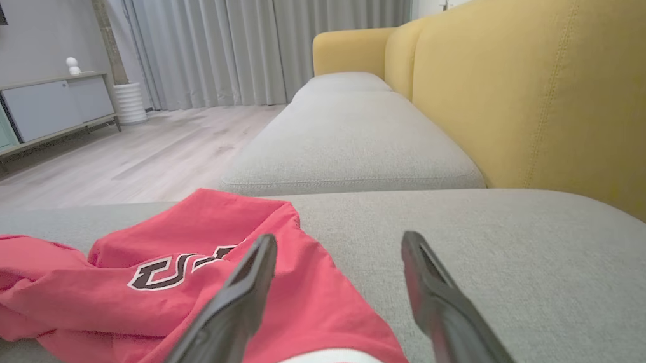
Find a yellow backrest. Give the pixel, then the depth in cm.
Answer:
x=563, y=77, 48 cm
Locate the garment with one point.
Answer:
x=137, y=281
